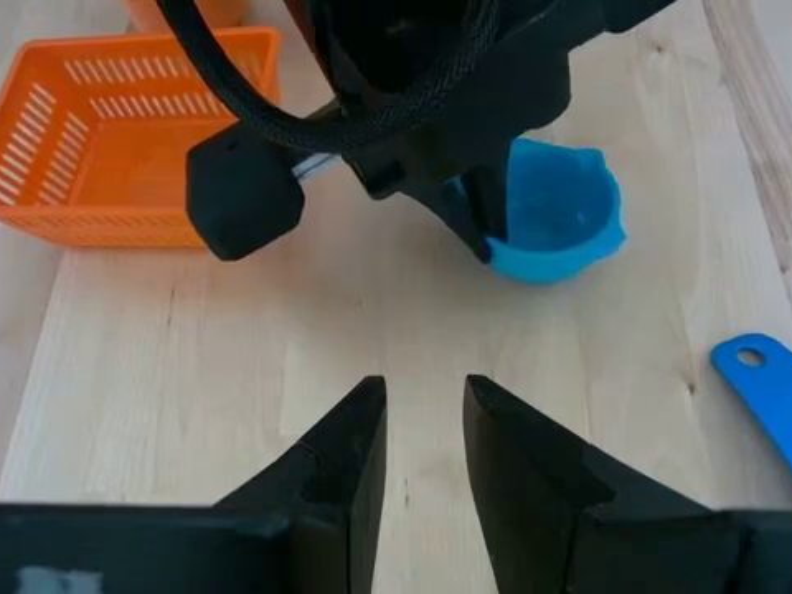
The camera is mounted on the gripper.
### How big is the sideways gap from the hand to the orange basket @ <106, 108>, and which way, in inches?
Left 6.9 in

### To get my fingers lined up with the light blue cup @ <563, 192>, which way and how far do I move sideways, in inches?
Right 3.2 in

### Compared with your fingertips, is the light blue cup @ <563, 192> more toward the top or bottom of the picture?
Top

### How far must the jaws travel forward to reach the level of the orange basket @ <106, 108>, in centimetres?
25.2 cm

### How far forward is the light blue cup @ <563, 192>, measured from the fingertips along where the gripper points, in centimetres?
16.3 cm

